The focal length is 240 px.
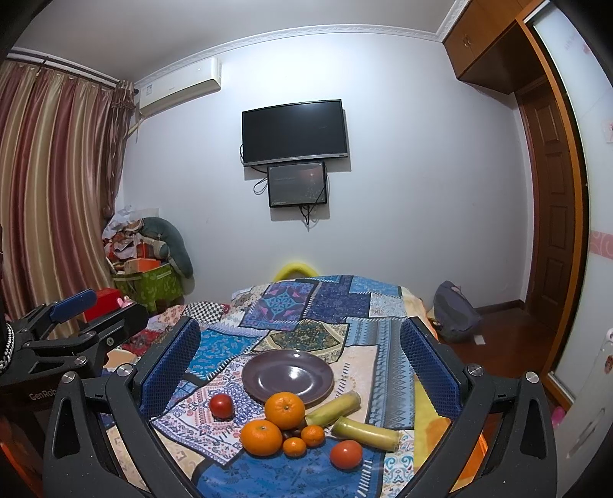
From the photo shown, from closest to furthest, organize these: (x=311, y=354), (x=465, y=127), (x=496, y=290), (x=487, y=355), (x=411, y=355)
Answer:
(x=411, y=355)
(x=311, y=354)
(x=487, y=355)
(x=465, y=127)
(x=496, y=290)

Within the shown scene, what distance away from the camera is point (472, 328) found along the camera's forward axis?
4.033 feet

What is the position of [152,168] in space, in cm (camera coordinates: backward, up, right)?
(-172.4, 76.9, -131.8)

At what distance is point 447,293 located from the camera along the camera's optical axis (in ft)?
4.873

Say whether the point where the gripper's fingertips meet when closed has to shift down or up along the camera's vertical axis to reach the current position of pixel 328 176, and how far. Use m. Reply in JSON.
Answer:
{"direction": "up", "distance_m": 0.572}

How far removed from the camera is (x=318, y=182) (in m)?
1.509

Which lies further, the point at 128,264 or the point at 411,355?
the point at 128,264

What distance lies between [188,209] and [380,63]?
194.5cm

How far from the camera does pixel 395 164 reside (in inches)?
58.39

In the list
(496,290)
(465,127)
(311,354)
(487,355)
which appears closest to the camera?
(311,354)

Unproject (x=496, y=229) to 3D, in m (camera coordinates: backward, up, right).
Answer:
(-1.437, 0.205, 1.612)

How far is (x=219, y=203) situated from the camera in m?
1.700

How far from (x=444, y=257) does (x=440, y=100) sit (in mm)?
1253

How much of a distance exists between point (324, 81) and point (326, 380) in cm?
184.0

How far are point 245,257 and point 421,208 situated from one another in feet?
4.390

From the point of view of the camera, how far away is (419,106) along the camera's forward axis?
53.53 inches

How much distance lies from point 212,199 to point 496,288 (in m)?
2.501

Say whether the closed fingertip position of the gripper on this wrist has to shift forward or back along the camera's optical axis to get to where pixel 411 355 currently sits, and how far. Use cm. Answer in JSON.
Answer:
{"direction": "back", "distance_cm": 2.7}

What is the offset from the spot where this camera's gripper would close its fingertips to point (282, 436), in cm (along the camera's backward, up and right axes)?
(-16.6, -25.3, -2.8)

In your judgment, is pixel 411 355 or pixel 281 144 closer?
pixel 411 355

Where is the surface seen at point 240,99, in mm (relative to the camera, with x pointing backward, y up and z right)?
(-1529, 1207, -460)

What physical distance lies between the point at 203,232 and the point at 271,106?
1.089 metres

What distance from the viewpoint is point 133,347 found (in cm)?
83.3

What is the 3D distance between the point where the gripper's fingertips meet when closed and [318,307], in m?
0.669

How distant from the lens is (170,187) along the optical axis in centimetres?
173.1

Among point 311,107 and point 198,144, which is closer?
point 311,107

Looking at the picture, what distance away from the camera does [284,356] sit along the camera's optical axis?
53.6cm
